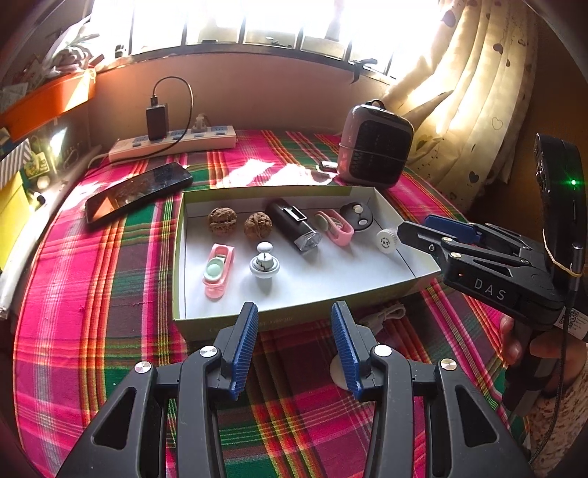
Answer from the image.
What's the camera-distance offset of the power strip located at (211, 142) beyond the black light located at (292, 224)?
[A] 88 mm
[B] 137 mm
[B] 137 mm
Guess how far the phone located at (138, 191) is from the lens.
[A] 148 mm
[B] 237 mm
[B] 237 mm
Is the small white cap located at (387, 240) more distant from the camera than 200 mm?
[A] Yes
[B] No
[A] Yes
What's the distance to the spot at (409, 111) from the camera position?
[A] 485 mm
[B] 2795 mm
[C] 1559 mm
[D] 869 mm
[A] 485 mm
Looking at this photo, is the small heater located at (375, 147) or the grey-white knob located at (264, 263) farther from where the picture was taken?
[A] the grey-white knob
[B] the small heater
[B] the small heater
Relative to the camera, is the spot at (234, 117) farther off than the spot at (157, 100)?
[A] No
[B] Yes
[B] Yes
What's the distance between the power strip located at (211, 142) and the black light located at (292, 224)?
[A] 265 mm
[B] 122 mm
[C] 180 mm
[A] 265 mm
